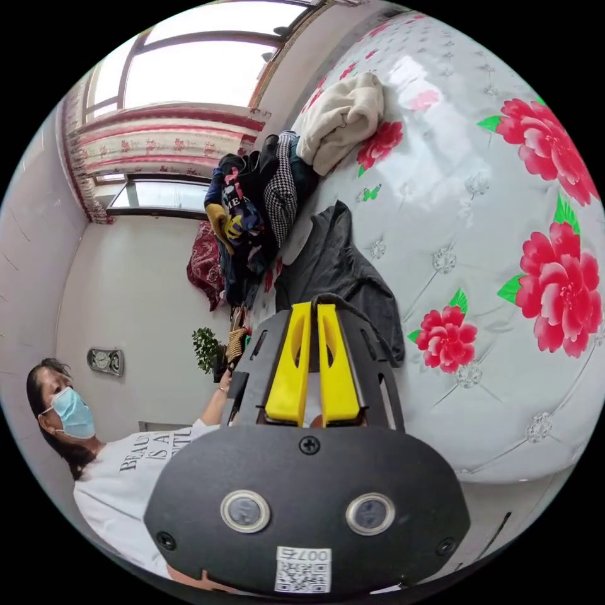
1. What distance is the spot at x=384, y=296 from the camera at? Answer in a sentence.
The camera depth at the spot at x=384, y=296 is 29.4 cm.
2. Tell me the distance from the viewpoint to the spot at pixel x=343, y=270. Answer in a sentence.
The distance between the lens and the spot at pixel x=343, y=270 is 40.1 cm.
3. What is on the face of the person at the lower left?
It is a face mask.
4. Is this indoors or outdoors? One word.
Indoors
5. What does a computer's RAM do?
RAM temporarily holds the data and programs a computer is currently using.
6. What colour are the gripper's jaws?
The gripper's jaws are yellow.
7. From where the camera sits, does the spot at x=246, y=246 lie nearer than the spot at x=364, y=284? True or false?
False.
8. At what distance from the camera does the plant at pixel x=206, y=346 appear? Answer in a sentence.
The camera sees the plant at pixel x=206, y=346 at a depth of 164.3 cm.
